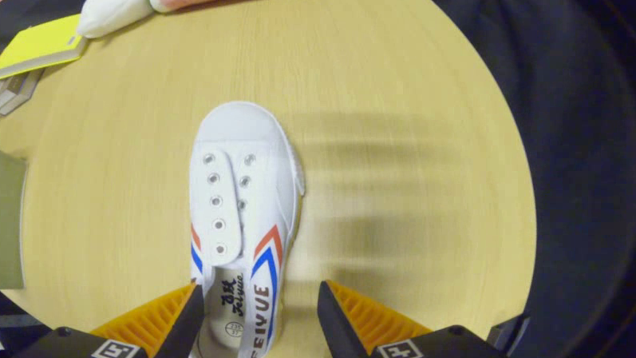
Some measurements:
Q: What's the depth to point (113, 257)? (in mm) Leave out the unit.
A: 181
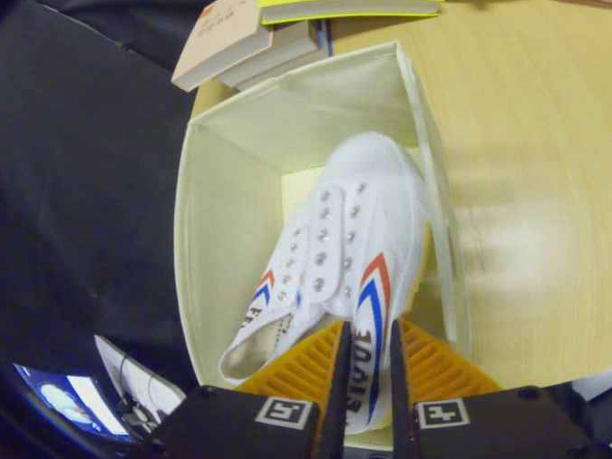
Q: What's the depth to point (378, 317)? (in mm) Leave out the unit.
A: 130
